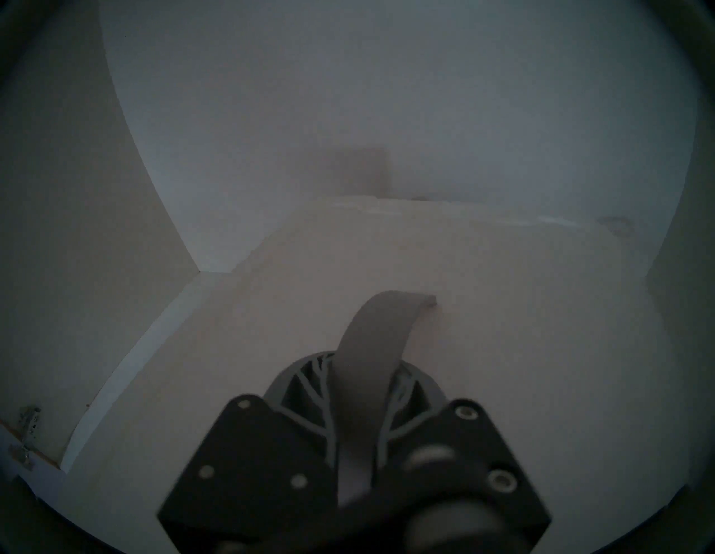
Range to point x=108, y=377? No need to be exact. 427 mm
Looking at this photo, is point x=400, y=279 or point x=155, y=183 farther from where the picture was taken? point x=155, y=183
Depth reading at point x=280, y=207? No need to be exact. 476 mm
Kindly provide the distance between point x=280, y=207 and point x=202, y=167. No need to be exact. 159 mm
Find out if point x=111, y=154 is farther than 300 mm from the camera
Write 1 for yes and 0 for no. 1
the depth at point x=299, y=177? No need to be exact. 432 mm
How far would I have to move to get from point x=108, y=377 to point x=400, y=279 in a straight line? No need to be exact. 574 mm
